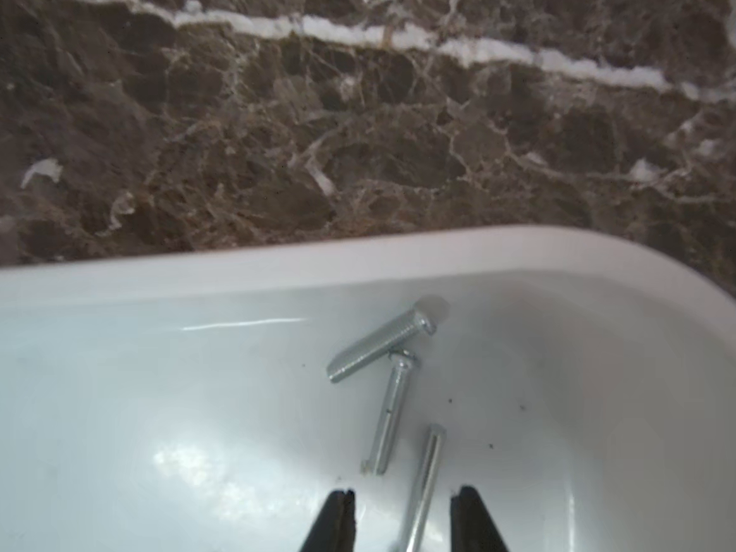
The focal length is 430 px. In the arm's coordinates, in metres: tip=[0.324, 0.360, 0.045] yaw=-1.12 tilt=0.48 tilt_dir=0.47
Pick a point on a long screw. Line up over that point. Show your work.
Long screw: at (418, 504)
Spot straight below the gripper: (399, 461)
Gap right in the picture ≈ 0.005 m
Gap up in the picture ≈ -0.012 m
Picture right, in the arm's axes = (cos(yaw), sin(yaw)) = (cos(-1.12), sin(-1.12)) = (0.436, -0.900)
Picture up, in the arm's axes = (-sin(yaw), cos(yaw)) = (0.900, 0.436)
Move = gap right × picture right + gap up × picture up = 0.005 × (0.436, -0.900) + (-0.012) × (0.900, 0.436) = (-0.009, -0.010) m
New position = tip + move = (0.324, 0.360) + (-0.009, -0.010) = (0.315, 0.350) m
Length of the move = √((-0.009)² + (-0.010)²) = 0.013 m
Lined up before the move (within 0.02 m)? 0.013 < 0.02, so yes
